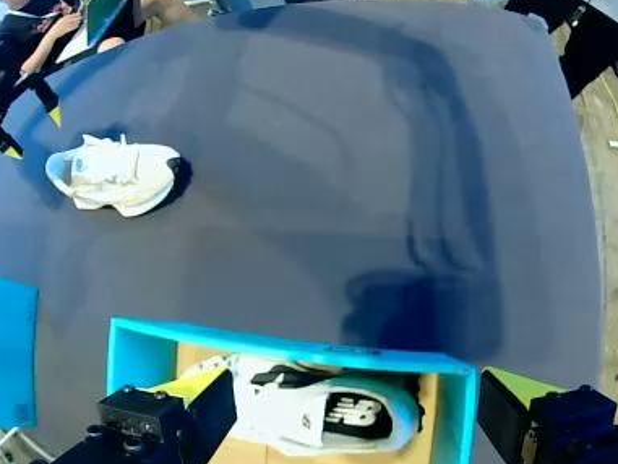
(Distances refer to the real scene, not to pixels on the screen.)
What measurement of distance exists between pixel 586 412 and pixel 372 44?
61.2cm

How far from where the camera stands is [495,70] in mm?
473

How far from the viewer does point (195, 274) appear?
0.477 meters

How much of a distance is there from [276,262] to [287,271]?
0.069 ft

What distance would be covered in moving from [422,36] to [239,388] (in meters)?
0.617

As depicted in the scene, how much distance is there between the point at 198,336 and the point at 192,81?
50.1cm

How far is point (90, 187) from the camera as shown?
48.2 centimetres

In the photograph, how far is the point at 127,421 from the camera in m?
0.067

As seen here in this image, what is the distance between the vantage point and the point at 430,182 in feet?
1.447

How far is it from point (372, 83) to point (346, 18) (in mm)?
187

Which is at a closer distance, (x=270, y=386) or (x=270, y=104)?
(x=270, y=386)

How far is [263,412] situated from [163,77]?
0.653 m

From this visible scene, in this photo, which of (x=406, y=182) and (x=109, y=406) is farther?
(x=406, y=182)

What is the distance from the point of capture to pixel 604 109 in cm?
113.5

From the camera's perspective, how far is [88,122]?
2.148ft

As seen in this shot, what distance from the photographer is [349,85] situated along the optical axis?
51.6cm

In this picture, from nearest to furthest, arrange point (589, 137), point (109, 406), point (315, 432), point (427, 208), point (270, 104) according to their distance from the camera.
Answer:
point (109, 406), point (315, 432), point (427, 208), point (270, 104), point (589, 137)

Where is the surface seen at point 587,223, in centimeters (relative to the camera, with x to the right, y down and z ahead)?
(39.6, -1.7, 37.3)

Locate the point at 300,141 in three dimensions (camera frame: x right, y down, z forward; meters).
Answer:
(-0.014, -0.134, 0.501)

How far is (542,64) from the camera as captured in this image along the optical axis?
0.459 m

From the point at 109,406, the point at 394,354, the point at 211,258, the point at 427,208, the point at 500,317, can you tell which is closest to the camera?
the point at 109,406

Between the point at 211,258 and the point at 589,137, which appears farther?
the point at 589,137

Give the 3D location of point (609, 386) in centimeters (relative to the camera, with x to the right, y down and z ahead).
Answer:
(111.6, 59.6, 82.5)
